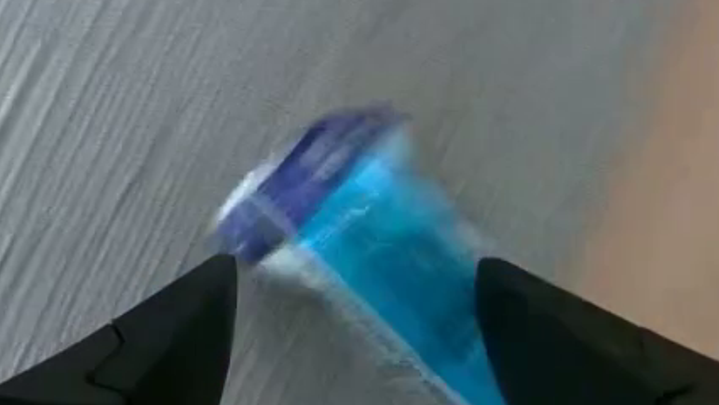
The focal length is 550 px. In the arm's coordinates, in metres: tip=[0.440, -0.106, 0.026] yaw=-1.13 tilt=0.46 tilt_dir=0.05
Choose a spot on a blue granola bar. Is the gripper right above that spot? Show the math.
Blue granola bar: at (371, 263)
Going straight down, the gripper lands at: (365, 286)
Gap right in the image ≈ 0.001 m
Gap up in the image ≈ 0.005 m
Image right, in the arm's axes = (cos(yaw), sin(yaw)) = (cos(-1.13), sin(-1.13)) = (0.427, -0.904)
Image up, in the arm's axes = (-sin(yaw), cos(yaw)) = (0.904, 0.427)
Move = gap right × image right + gap up × image up = 0.001 × (0.427, -0.904) + 0.005 × (0.904, 0.427) = (0.005, 0.001) m
Target = tip + move = (0.440, -0.106) + (0.005, 0.001) = (0.445, -0.105) m
Distance to move = √(0.005² + 0.001²) = 0.005 m
Lined up (within 0.02 m)? 0.005 < 0.02, so yes
